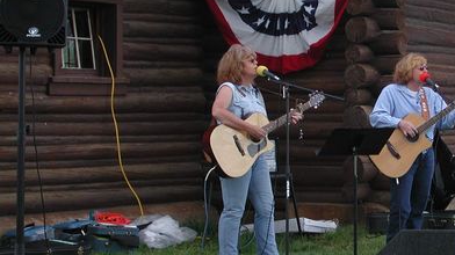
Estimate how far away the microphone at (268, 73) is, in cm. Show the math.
Edges: (256, 71), (280, 79)
True size across the line of sight ≈ 21.0 cm
Size in pixels = √((280 - 256)² + (79 - 71)²) = 25 px
Focal length ≈ 1290 px
Distance = focal length × true size / size in pixels = 1290 × 21.0 / 25 = 1083.6 cm
